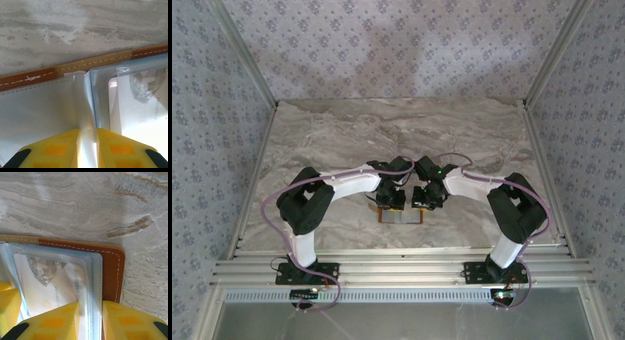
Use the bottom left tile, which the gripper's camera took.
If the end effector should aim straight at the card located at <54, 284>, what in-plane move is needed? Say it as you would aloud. left: twenty-five millimetres, up: fifteen millimetres
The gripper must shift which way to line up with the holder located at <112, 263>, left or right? right
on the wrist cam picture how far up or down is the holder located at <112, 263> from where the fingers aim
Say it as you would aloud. up: thirty-four millimetres
